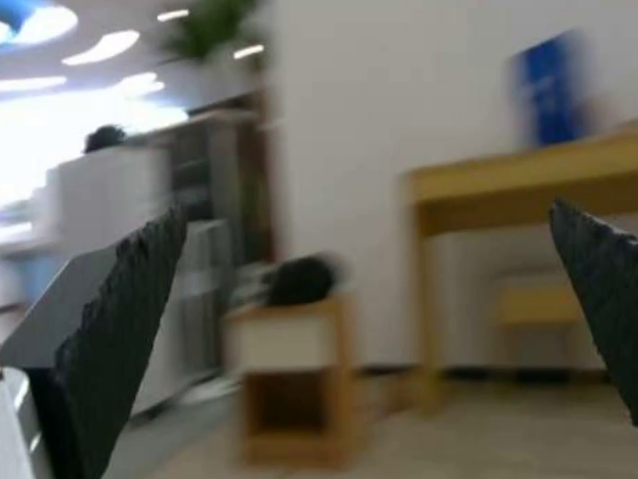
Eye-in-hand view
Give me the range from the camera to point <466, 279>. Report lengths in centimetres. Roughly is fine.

Maybe 221 centimetres.

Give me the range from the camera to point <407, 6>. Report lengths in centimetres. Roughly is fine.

Maybe 226 centimetres.

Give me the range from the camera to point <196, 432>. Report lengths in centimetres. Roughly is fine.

Maybe 196 centimetres.

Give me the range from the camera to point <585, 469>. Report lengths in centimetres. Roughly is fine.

Maybe 130 centimetres.

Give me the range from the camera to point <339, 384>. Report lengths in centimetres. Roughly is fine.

Maybe 158 centimetres.

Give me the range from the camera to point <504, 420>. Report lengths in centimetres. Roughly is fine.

Maybe 168 centimetres.

